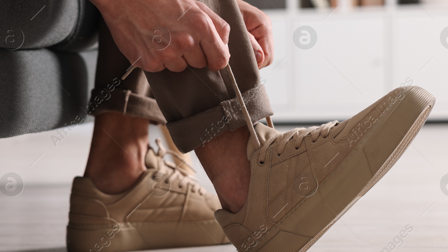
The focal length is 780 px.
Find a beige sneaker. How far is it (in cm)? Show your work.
Location: (317, 178)
Endpoints: (234, 245), (425, 90)
Apparent size = sqrt((425 - 234)^2 + (245 - 90)^2) = 246 px
True size: about 26.8 cm
Depth = focal length * true size / apparent size = 780 * 26.8 / 246 = 85.0 cm
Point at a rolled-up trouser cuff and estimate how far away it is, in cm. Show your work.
Location: (219, 119)
Endpoints: (173, 140), (268, 98)
Apparent size = sqrt((268 - 173)^2 + (140 - 98)^2) = 104 px
True size: about 11.7 cm
Depth = focal length * true size / apparent size = 780 * 11.7 / 104 = 87.8 cm
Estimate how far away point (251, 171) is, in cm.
87.8
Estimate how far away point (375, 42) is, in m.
2.95
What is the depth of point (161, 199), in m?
1.07
